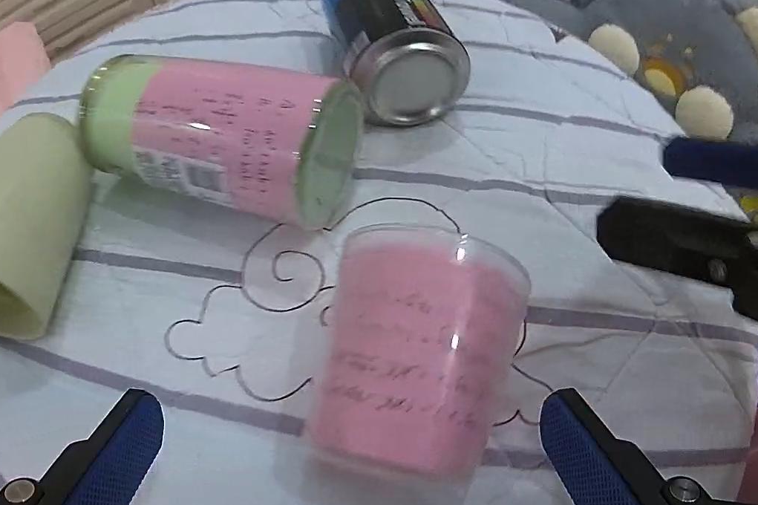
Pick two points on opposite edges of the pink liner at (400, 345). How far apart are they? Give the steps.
Real size ≈ 5.5 cm
Endpoints: (329, 332), (510, 367)
Size in the image = √((510 - 329)² + (367 - 332)²) = 184 px
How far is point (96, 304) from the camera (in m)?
0.197
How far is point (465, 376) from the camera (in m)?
0.118
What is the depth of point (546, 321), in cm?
17.5
